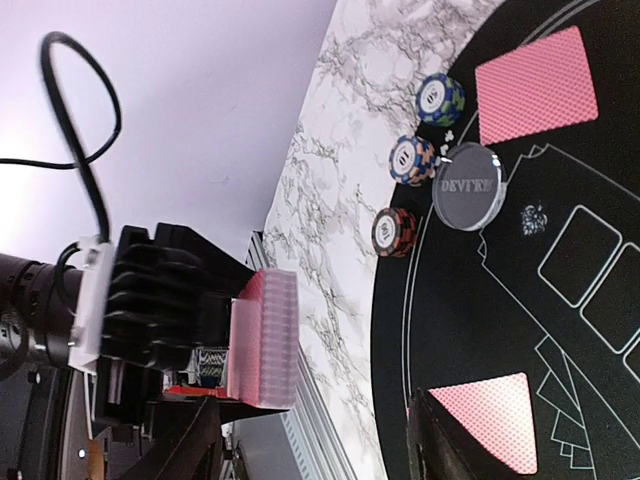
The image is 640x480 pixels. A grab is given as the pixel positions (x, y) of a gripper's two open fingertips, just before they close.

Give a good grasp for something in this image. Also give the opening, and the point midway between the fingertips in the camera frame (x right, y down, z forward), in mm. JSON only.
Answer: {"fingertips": [[393, 269], [404, 197]], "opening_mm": 61, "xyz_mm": [73, -3, 280]}

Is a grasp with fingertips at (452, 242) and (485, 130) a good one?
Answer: Yes

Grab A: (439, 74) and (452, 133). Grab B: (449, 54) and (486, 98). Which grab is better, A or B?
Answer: A

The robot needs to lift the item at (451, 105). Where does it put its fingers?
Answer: [[443, 72], [452, 133]]

